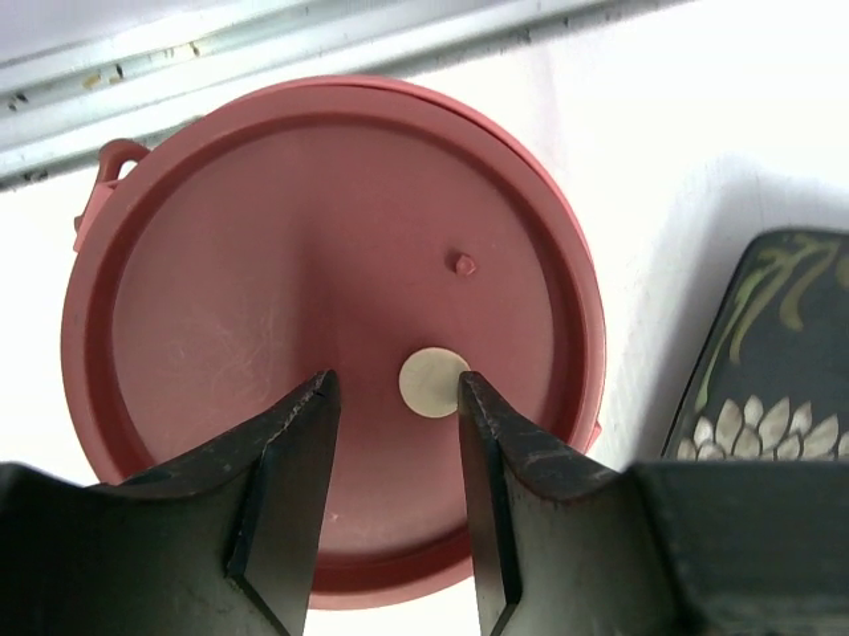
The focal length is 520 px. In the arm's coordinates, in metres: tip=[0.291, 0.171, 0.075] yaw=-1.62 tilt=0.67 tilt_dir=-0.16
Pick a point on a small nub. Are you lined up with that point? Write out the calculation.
Small nub: at (463, 263)
Spot straight below the gripper: (395, 380)
Gap right in the image ≈ 0.019 m
Gap up in the image ≈ 0.034 m
Image right, in the arm's axes = (cos(yaw), sin(yaw)) = (cos(-1.62), sin(-1.62)) = (-0.049, -0.999)
Image up, in the arm's axes = (-sin(yaw), cos(yaw)) = (0.999, -0.049)
Move = gap right · image right + gap up · image up = 0.019 · (-0.049, -0.999) + 0.034 · (0.999, -0.049) = (0.033, -0.021) m
Goal = tip + move = (0.291, 0.171) + (0.033, -0.021) = (0.324, 0.150) m
Length of the move = √(0.033² + (-0.021)²) = 0.039 m
Lined up (within 0.02 m)? 0.039 ≥ 0.02, so no
